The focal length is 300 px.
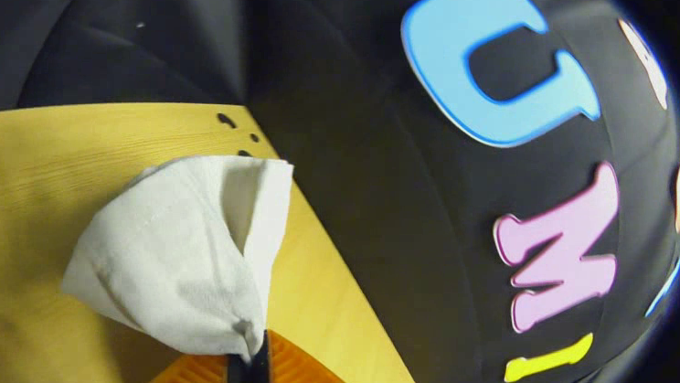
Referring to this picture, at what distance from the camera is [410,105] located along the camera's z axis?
0.47 metres

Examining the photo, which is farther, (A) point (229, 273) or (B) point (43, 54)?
(B) point (43, 54)

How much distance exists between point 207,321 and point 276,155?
0.54m

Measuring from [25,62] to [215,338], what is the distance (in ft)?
1.82

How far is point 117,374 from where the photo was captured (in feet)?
0.46

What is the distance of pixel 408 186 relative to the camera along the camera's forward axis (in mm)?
527

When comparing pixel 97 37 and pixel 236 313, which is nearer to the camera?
pixel 236 313

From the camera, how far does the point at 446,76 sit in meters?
0.40

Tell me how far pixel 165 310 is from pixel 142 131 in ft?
1.11

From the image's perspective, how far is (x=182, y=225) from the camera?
0.12 meters

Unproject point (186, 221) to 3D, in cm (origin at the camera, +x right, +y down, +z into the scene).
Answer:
(-7.1, 1.6, 12.2)

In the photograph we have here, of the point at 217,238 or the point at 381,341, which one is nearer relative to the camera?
the point at 217,238

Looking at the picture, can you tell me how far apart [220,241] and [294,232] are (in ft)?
1.30

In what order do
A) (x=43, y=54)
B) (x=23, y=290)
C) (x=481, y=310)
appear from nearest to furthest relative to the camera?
(x=23, y=290) → (x=43, y=54) → (x=481, y=310)

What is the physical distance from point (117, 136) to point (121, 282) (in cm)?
29.4

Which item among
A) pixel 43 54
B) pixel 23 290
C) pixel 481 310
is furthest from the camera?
pixel 481 310

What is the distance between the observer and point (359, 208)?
1.916 ft

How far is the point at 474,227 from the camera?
0.50 metres

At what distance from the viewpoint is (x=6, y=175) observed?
5.15 inches

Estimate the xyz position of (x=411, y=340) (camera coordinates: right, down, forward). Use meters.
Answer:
(0.210, 0.412, 0.642)

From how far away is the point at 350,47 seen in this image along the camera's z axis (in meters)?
0.47

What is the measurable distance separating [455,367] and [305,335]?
0.54m

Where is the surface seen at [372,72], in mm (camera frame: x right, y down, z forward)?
(69, -231, 474)
